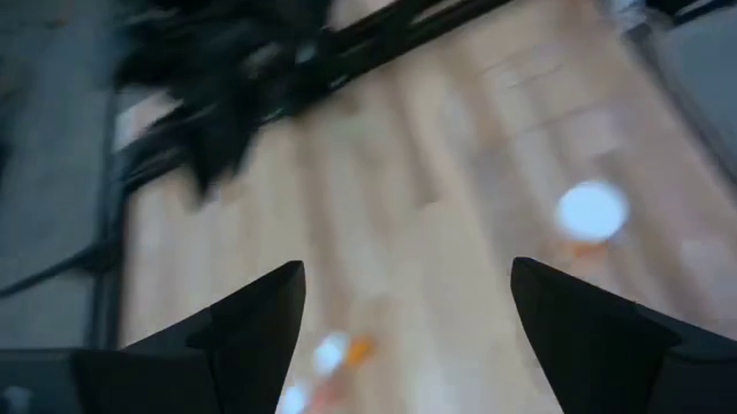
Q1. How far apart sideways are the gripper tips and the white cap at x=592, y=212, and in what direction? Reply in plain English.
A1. The left-right offset of the white cap at x=592, y=212 with respect to the end effector is 158 mm right.

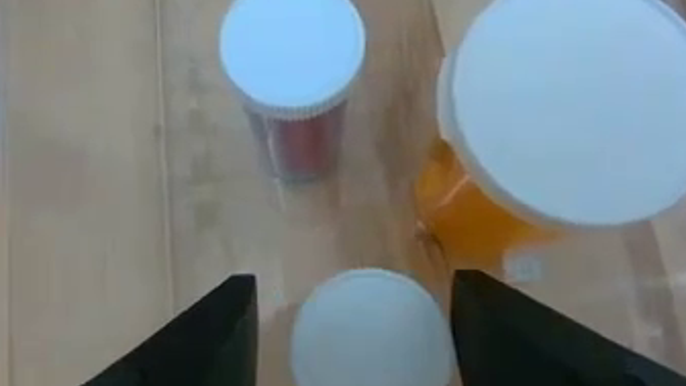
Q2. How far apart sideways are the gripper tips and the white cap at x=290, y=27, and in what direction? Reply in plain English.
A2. The left-right offset of the white cap at x=290, y=27 with respect to the end effector is 10 mm left.

